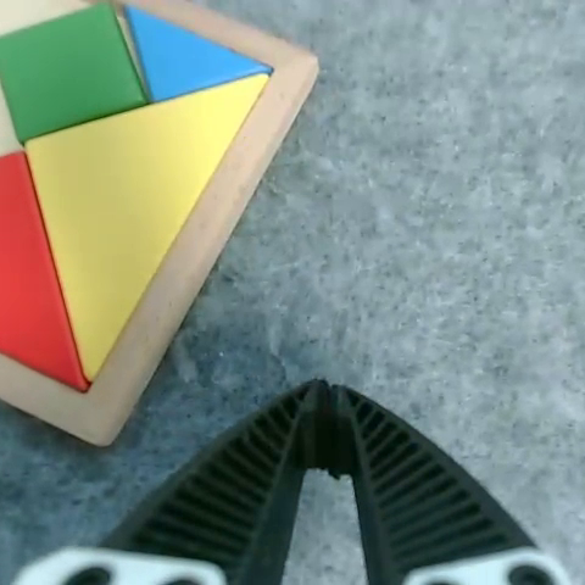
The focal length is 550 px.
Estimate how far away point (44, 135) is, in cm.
14.7
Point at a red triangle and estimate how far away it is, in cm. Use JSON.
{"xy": [14, 313], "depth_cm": 13.5}
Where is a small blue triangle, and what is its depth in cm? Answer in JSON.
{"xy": [182, 63], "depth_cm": 15.4}
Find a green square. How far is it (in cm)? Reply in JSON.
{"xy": [67, 72], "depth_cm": 15.1}
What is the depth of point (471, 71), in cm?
16.8
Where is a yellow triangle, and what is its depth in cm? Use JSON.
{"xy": [120, 179], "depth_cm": 14.4}
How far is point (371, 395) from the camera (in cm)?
14.3
